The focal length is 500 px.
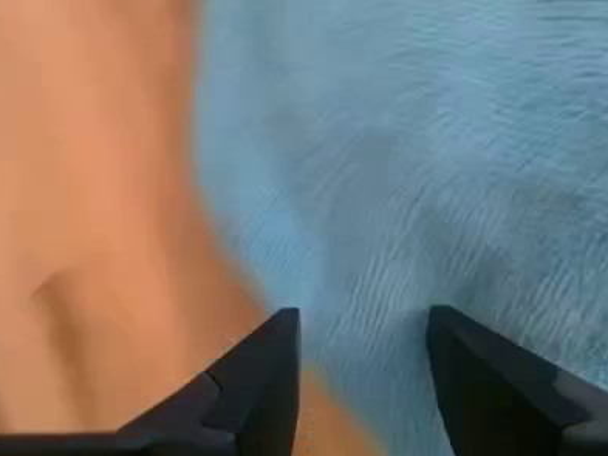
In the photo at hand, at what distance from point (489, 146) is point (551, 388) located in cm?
6.4

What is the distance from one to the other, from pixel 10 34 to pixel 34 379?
0.436 ft

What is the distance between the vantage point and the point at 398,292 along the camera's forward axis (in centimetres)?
12.9

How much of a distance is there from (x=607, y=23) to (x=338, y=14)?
6.5 cm

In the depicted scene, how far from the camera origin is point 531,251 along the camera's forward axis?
0.363ft

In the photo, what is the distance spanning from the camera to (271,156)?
5.81 inches

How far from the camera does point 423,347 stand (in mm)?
126

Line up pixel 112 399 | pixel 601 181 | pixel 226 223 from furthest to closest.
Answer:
pixel 112 399, pixel 226 223, pixel 601 181

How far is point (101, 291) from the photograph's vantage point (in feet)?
0.590

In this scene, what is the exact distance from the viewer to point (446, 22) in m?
0.122

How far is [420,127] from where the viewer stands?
0.125 meters

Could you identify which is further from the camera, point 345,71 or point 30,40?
point 30,40

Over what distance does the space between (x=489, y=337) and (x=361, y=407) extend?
6.0 cm

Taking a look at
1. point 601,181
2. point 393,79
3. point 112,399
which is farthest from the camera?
point 112,399

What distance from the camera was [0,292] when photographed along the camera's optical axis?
202 mm

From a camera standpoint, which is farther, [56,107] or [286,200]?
[56,107]

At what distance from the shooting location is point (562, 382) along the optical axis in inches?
2.71

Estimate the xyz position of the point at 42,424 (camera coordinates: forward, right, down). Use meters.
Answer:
(0.194, -0.101, 0.076)

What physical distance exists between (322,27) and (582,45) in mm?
65

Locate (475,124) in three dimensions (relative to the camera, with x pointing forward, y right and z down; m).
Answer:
(0.117, 0.041, -0.024)

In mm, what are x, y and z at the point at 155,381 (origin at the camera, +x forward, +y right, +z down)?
(171, -50, 52)

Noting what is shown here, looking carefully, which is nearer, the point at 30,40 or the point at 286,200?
the point at 286,200

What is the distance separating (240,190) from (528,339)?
0.293ft
